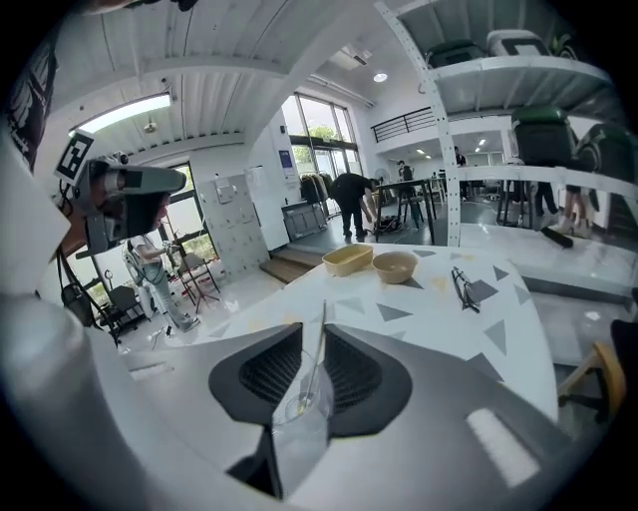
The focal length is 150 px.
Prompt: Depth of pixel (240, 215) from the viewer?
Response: Relative to the camera, pixel (240, 215) sits at a depth of 2484 millimeters.

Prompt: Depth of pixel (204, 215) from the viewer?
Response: Relative to the camera, pixel (204, 215) sits at a depth of 2099 millimeters.

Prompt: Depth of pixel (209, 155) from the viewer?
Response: Relative to the camera, pixel (209, 155) sits at a depth of 2285 millimeters.

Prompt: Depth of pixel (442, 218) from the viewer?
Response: Relative to the camera, pixel (442, 218) sits at a depth of 2210 millimeters.

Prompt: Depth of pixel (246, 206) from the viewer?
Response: Relative to the camera, pixel (246, 206) sits at a depth of 2523 millimeters.

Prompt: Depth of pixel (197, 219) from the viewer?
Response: Relative to the camera, pixel (197, 219) sits at a depth of 2555 millimeters.

